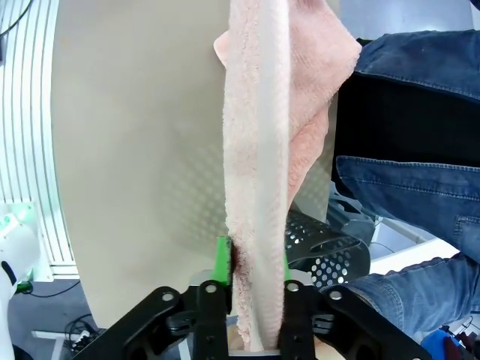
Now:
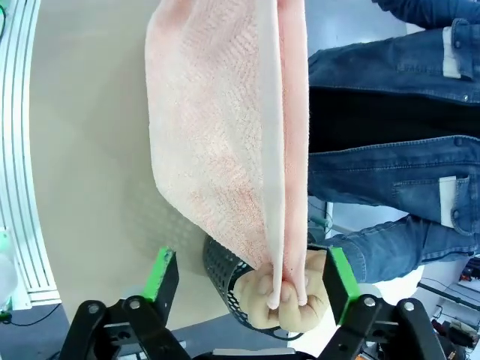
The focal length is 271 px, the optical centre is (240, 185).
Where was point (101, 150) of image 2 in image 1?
[130, 129]
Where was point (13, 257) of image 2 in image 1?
[37, 229]
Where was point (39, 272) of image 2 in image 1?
[63, 246]
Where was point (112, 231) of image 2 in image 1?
[137, 216]
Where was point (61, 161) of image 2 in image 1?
[86, 139]
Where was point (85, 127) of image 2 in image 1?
[113, 102]
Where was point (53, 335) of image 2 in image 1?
[80, 298]
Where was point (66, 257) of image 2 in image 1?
[87, 238]
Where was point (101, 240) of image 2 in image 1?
[126, 224]
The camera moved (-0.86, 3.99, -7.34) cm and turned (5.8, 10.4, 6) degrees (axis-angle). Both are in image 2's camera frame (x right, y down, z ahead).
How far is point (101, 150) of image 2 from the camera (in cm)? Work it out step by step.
Same point in image 1: (130, 129)
Lens distortion: too large to triangulate
Depth ~ 51.3 cm
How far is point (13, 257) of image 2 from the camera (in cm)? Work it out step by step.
Same point in image 1: (37, 229)
Lens distortion: too large to triangulate
Depth ~ 53.0 cm
